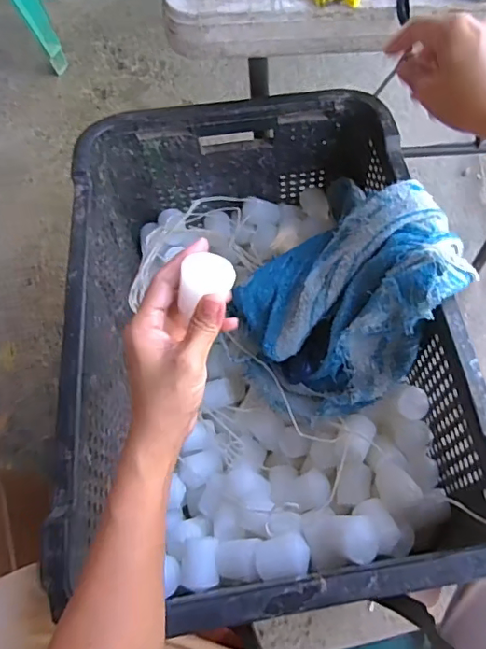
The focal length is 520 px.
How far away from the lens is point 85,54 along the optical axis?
5.007 ft

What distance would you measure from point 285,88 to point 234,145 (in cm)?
88.9

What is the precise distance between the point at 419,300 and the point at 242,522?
1.005 feet

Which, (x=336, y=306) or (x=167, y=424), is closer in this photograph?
(x=167, y=424)

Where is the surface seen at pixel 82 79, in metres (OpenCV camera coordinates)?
(-0.461, -0.711, 1.484)

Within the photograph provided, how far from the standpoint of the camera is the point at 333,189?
69.3 centimetres

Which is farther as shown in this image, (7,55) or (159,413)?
(7,55)

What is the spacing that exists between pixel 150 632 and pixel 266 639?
0.653 meters

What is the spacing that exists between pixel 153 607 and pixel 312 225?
0.486 m

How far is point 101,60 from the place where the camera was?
4.977 ft

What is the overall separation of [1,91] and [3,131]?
16.3 cm

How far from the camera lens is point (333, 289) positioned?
0.553 m

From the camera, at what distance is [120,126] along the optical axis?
0.606 metres

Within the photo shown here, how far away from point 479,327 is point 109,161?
0.832 meters

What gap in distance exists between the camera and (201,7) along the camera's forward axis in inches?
18.48

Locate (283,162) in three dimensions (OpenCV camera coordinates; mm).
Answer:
(55, -221, 680)

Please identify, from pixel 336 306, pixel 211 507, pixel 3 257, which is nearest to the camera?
pixel 336 306

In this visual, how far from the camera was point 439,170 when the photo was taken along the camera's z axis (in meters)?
1.215

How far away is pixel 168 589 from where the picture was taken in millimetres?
550

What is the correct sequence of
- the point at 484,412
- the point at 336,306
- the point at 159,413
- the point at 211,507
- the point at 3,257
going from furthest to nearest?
the point at 3,257 → the point at 211,507 → the point at 336,306 → the point at 484,412 → the point at 159,413

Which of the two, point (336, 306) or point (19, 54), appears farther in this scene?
point (19, 54)

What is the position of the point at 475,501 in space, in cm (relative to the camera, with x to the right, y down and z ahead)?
(20.4, 15.3, 45.0)

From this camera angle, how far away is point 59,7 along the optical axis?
1.575 m
